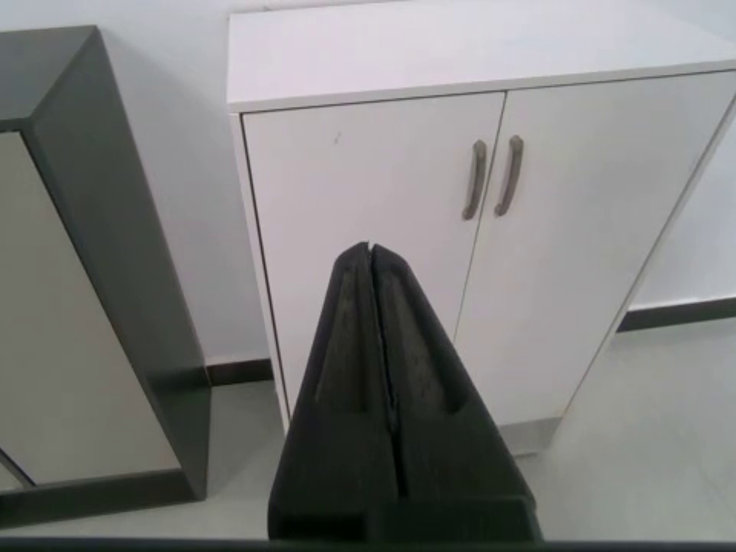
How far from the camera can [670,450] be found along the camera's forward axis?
1118mm

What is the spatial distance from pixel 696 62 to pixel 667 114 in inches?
2.06

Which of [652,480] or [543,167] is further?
[652,480]

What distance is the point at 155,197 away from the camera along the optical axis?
2.725 feet

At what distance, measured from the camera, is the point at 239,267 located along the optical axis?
97.0 cm

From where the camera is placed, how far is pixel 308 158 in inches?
19.74

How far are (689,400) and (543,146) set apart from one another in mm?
935

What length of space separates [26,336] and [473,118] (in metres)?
0.579

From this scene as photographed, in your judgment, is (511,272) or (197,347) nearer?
(511,272)

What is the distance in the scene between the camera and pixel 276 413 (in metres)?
1.135

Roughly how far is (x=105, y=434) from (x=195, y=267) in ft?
1.099

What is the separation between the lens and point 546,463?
1.084 meters

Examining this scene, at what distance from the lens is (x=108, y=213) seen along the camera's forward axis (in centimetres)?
60.6

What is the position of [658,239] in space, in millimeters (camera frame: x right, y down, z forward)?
(375, -47, 691)

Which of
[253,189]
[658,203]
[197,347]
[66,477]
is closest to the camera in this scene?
[253,189]

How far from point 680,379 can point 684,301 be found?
23.0 cm

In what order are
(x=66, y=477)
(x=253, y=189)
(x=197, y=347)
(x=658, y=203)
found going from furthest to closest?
(x=197, y=347)
(x=66, y=477)
(x=658, y=203)
(x=253, y=189)

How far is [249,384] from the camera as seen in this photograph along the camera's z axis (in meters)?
1.184

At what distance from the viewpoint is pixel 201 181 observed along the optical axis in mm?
829

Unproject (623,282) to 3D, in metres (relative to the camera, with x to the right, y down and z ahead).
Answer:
(0.357, 0.010, 0.746)

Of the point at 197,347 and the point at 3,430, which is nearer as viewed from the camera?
the point at 3,430

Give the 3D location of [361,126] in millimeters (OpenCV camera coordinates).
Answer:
(-9, -144, 492)

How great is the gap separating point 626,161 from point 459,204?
0.629 feet
